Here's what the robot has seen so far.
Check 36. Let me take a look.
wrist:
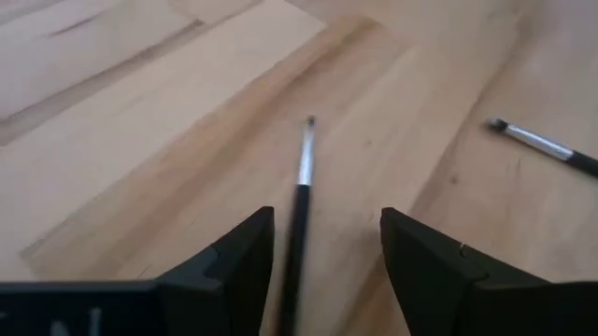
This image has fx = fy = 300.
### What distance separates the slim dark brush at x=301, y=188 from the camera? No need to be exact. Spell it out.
Twelve centimetres

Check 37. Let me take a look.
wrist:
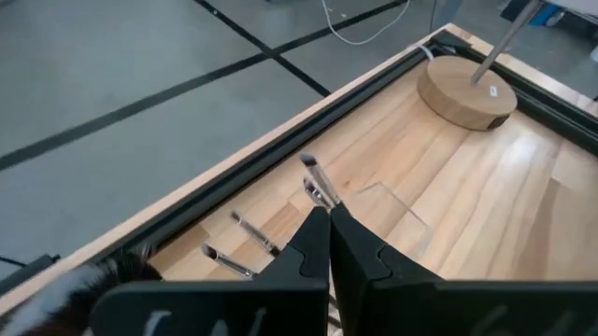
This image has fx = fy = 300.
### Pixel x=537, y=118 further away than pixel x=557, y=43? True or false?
False

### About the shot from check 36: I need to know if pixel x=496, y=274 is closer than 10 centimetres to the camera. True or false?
True

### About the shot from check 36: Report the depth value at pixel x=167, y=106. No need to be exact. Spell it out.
Fourteen centimetres

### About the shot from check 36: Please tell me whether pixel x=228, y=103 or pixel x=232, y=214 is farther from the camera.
Pixel x=228, y=103

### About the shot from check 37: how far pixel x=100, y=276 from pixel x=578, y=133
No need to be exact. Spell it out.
Sixty-three centimetres

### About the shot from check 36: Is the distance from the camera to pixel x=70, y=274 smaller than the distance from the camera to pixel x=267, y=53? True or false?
True

